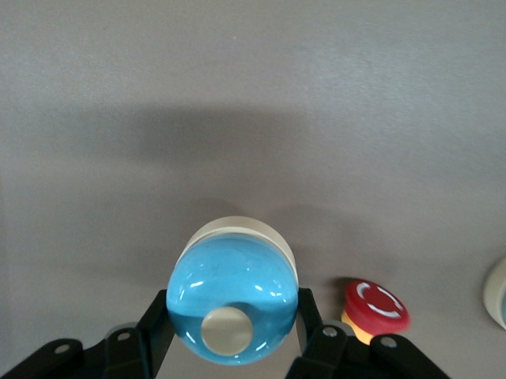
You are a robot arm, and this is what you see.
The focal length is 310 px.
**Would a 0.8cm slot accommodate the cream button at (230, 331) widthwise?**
no

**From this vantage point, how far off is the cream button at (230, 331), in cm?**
11.7

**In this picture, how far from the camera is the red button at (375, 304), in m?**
0.178

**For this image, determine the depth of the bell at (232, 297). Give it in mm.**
120

